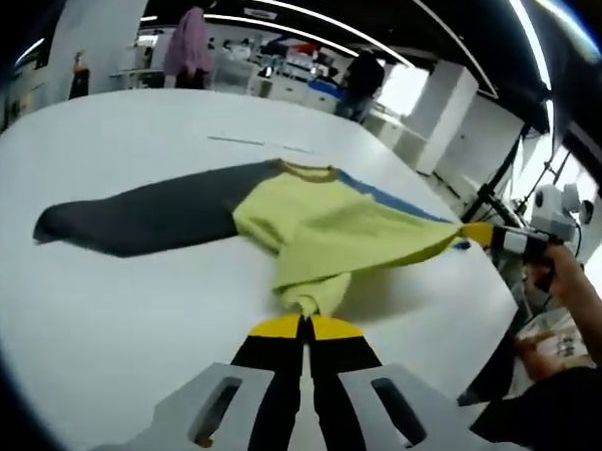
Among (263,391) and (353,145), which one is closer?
(263,391)

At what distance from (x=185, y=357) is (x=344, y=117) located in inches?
99.27

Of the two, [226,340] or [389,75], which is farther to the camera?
[389,75]

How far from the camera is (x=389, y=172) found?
1.983ft

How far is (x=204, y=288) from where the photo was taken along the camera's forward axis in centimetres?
18.2

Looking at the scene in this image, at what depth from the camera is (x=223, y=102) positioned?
66.5 cm

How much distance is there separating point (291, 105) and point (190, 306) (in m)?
0.994

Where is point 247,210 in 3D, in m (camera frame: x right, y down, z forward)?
(-0.069, -0.020, 0.271)

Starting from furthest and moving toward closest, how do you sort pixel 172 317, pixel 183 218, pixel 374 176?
pixel 374 176, pixel 183 218, pixel 172 317

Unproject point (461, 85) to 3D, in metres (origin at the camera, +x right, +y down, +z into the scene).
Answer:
(3.067, -2.700, 2.498)

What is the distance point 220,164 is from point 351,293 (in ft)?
0.966

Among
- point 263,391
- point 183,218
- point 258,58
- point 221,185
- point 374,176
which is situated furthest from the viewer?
point 258,58

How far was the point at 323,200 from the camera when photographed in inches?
13.55

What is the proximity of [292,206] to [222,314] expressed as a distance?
7.19 inches

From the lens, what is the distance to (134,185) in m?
0.238

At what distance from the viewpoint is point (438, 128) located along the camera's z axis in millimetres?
3178

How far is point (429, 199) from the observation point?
0.563 meters

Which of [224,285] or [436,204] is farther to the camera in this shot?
[436,204]

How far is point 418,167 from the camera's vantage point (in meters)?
3.749

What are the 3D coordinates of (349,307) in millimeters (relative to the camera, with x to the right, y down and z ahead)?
(53, 90, 217)

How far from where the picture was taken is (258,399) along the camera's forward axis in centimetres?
4.6

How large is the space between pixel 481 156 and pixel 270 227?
4.988 m

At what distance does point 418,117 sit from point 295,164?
14.638ft
